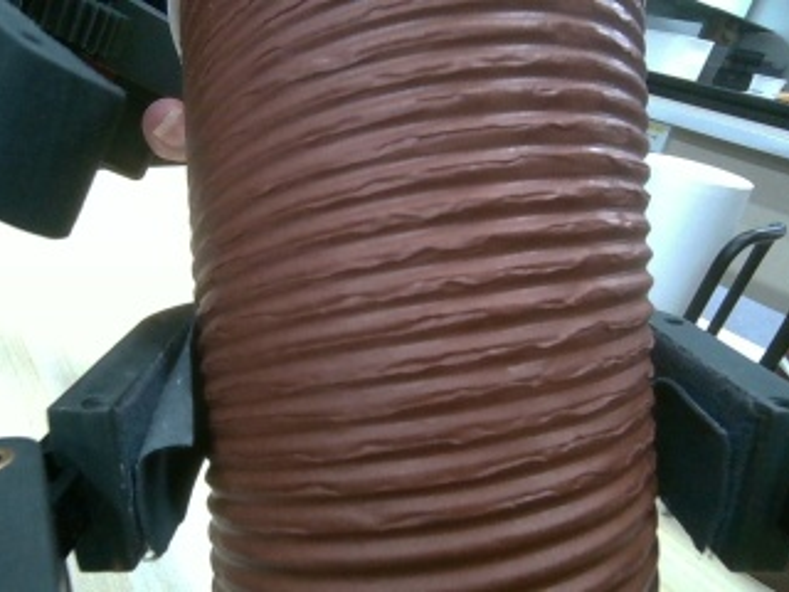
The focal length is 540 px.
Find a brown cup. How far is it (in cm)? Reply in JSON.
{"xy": [417, 309], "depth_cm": 5.4}
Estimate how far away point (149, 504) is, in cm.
6.4
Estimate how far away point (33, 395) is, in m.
0.262
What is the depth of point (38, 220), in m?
0.075
